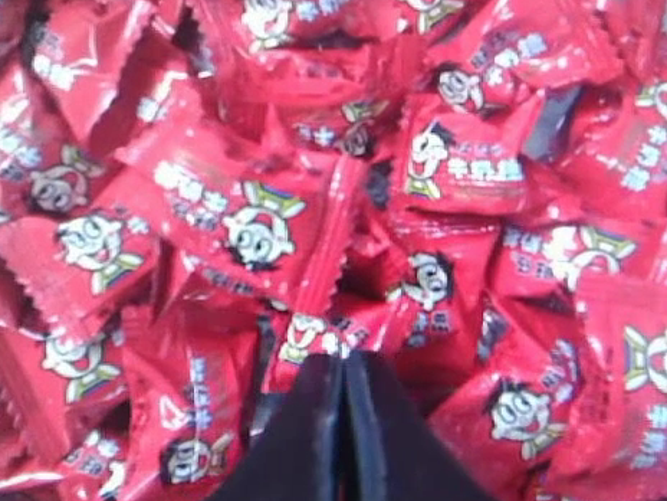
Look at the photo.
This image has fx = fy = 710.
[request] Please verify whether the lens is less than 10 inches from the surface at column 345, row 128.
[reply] yes
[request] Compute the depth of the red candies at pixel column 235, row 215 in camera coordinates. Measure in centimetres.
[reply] 12.4 centimetres
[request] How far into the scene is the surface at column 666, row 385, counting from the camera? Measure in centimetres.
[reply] 12.3 centimetres
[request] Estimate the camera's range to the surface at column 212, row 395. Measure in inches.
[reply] 5.6 inches
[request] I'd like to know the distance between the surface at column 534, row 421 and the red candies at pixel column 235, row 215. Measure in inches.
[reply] 2.6 inches
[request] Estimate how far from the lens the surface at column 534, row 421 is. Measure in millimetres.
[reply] 133 millimetres
